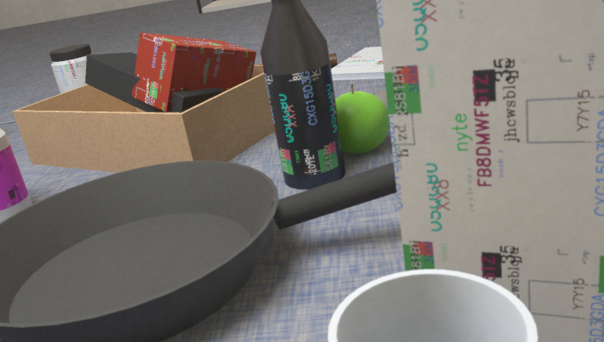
**Question:** farther from camera: the box at x=187, y=67 or the pan at x=139, y=252?
**Answer:** Of the pair the box at x=187, y=67 and the pan at x=139, y=252, the one farther out is the box.

**Question:** How far back from the lens is the bottle at x=300, y=92?
**Answer:** Relative to the camera, the bottle at x=300, y=92 sits at a depth of 49.5 centimetres.

**Question:** Give the depth of the point at x=221, y=4 relative to the camera.
**Answer:** The camera depth at the point at x=221, y=4 is 241.7 centimetres.

**Question:** between the point at x=268, y=159 and the point at x=290, y=272 which is further from camera
**Answer:** Comparing the point at x=290, y=272 and the point at x=268, y=159, the more distant object is the point at x=268, y=159.

**Question:** What depth does the camera see the point at x=494, y=299 at?
**Answer:** The camera's distance to the point at x=494, y=299 comes out to 21.6 centimetres.

